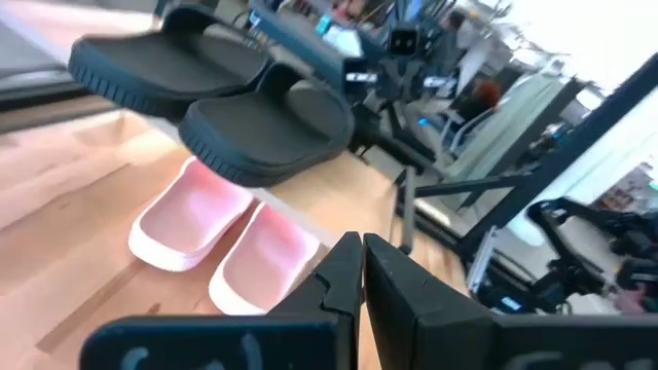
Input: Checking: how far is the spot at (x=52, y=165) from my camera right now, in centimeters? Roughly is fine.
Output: About 36 cm from the camera.
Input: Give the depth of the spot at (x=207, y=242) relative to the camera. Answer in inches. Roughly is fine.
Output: 14 in from the camera.
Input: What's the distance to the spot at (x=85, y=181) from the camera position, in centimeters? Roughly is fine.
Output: 36 cm or so.
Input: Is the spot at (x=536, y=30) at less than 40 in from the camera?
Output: nope
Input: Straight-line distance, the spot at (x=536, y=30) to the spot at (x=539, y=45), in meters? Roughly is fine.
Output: 0.11 m or so.
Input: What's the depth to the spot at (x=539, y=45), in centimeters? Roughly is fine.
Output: Estimated at 236 cm.
